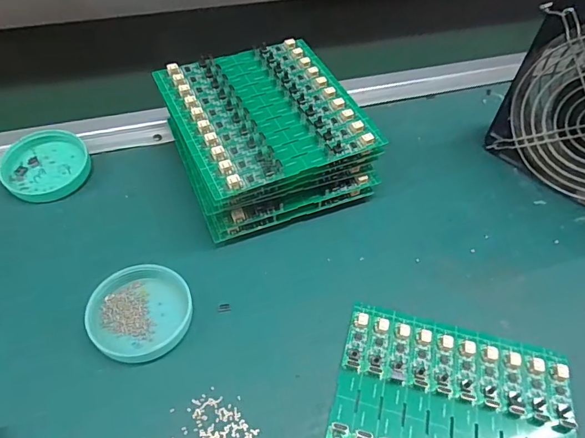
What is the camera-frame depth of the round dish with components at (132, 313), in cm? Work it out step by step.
Edge pixels: (84, 313), (193, 313)
True span across the view ~ 7.2 cm
Apparent span = 193 - 84 = 109 px
Focal length ~ 440 px
Distance = focal length * true span / apparent span = 440 * 7.2 / 109 = 29.1 cm
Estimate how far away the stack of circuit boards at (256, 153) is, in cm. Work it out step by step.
Edge pixels: (190, 182), (375, 125)
True span across the view ~ 15.8 cm
Apparent span = sqrt((375 - 190)**2 + (182 - 125)**2) = 194 px
Distance = focal length * true span / apparent span = 440 * 15.8 / 194 = 35.8 cm
